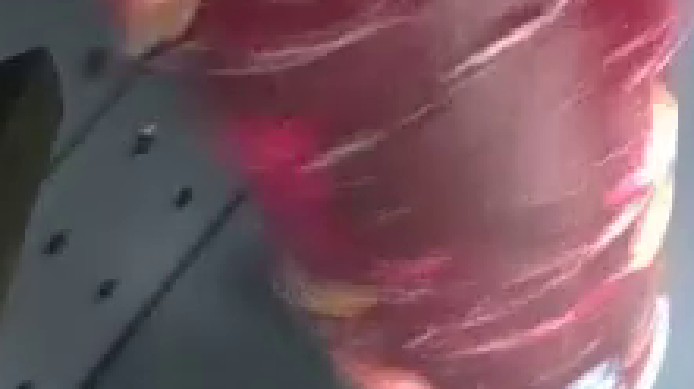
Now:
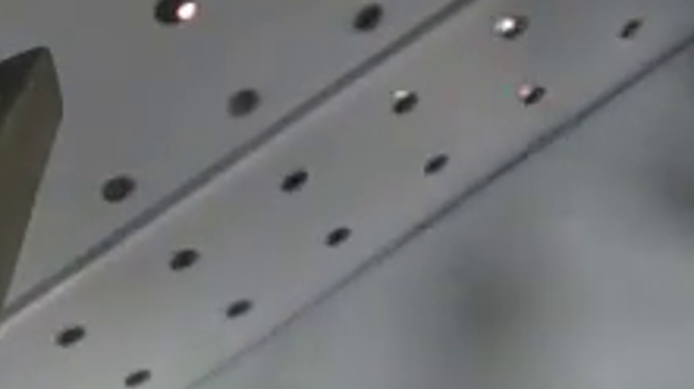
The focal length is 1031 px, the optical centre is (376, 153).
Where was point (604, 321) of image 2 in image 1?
out of view
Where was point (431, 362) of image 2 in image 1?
out of view
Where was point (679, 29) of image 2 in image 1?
[161, 268]
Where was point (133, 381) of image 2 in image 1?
out of view
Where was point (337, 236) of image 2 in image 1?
out of view
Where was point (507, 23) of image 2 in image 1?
out of view
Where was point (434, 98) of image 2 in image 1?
out of view
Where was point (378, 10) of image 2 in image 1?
out of view
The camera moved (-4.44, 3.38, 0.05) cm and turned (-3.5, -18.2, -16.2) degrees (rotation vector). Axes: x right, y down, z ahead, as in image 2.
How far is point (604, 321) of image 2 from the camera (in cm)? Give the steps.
Match in image 1: out of view, so can't triangulate
Depth by eye ≈ 20.5 cm
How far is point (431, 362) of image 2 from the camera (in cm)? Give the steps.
Match in image 1: out of view, so can't triangulate
Depth by eye ≈ 20.9 cm
